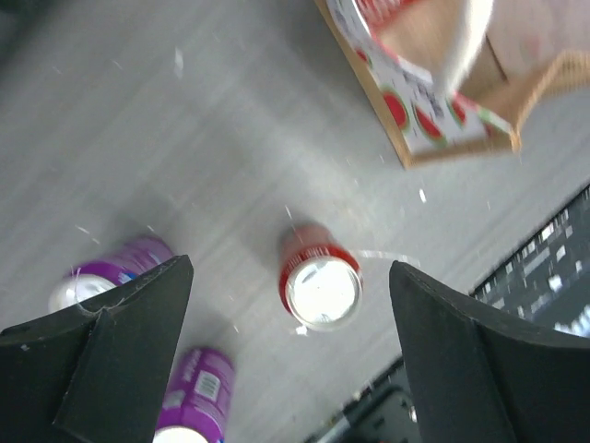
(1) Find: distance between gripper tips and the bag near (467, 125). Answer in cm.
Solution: Roughly 16.4 cm
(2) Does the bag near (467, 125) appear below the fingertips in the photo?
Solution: No
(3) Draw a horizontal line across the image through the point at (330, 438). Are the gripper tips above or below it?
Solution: Above
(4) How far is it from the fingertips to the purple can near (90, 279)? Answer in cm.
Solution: Roughly 17.5 cm
